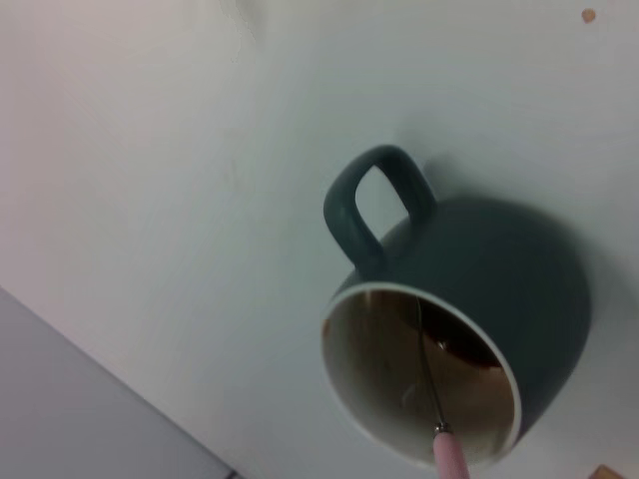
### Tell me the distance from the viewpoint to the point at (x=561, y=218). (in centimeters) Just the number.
25.2

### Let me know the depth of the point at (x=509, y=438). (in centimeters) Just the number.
20.3

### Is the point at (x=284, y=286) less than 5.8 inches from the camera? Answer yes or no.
no

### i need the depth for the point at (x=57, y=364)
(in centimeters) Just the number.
54.1

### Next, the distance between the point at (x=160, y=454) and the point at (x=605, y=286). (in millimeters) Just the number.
371

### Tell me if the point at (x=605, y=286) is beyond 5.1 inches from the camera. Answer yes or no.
yes

